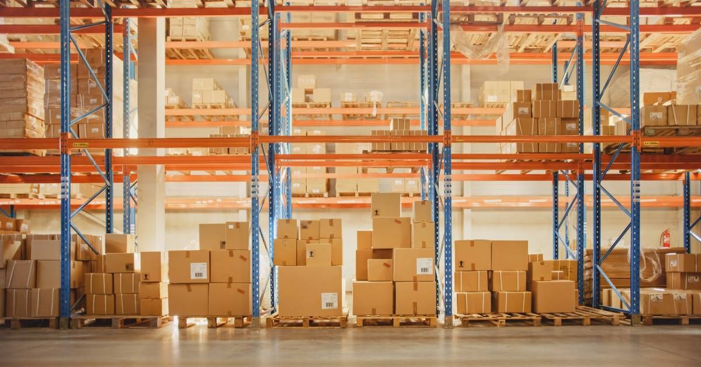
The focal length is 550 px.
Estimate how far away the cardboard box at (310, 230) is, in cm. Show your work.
Opposite edges: (309, 220), (309, 240)
Actual size ≈ 31.0 cm
Size in pixels = 240 - 220 = 20 px
Distance = focal length * actual size / size in pixels = 550 * 31.0 / 20 = 852.5 cm
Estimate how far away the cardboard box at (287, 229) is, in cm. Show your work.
Opposite edges: (276, 229), (298, 229)
Actual size ≈ 32.9 cm
Size in pixels = 298 - 276 = 22 px
Distance = focal length * actual size / size in pixels = 550 * 32.9 / 22 = 822.5 cm
